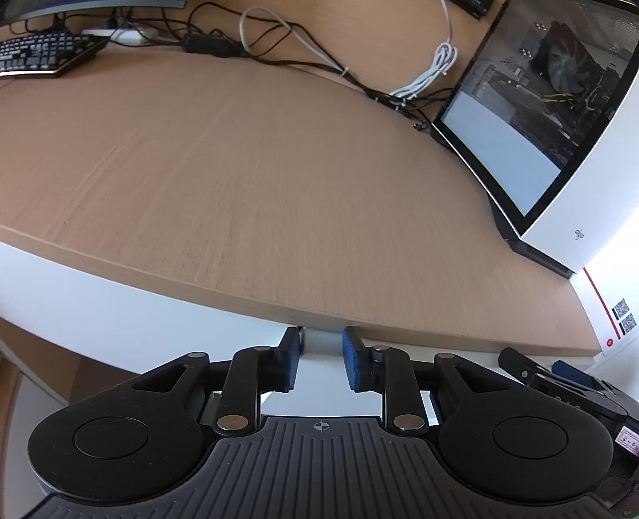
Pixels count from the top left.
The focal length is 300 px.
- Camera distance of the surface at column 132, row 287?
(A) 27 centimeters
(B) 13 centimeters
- B
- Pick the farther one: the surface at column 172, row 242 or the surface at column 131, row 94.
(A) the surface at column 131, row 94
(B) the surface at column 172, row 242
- A
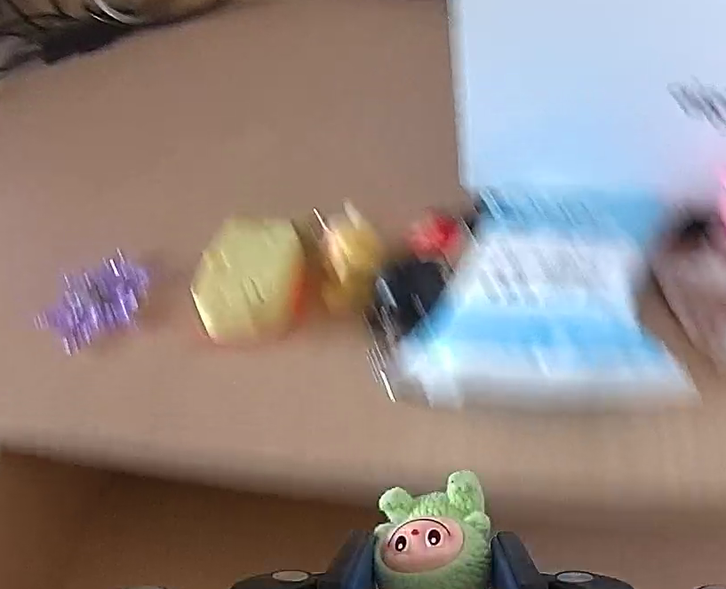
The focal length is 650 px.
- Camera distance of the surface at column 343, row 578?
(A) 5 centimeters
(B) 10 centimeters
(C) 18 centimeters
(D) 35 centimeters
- B
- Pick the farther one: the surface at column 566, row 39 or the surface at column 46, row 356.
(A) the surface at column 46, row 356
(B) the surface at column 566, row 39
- A
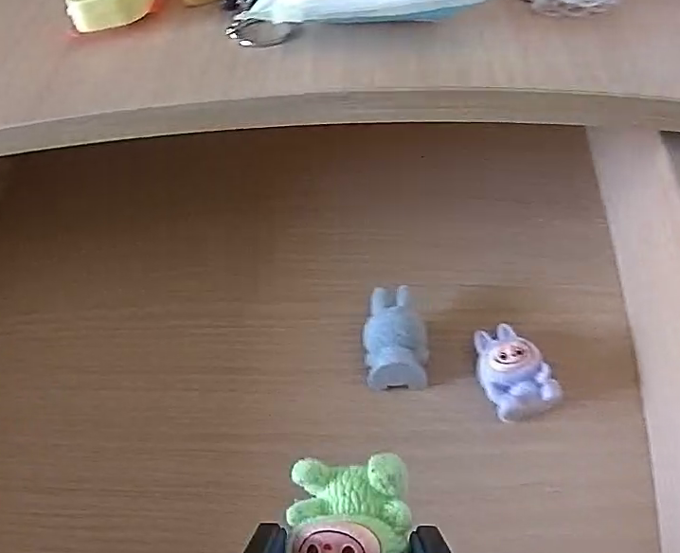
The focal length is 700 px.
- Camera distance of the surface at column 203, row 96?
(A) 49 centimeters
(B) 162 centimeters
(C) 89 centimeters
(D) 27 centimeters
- D
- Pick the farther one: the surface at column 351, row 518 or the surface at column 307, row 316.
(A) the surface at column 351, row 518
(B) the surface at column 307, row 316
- B
